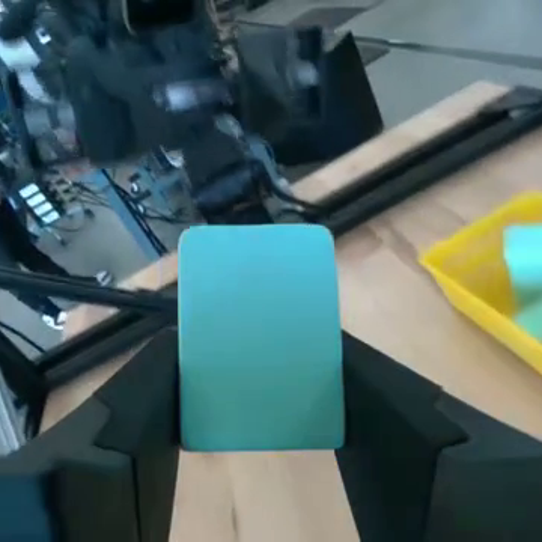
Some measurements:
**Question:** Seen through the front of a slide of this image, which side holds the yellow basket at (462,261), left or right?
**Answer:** right

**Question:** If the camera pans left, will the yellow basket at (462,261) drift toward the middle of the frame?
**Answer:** no

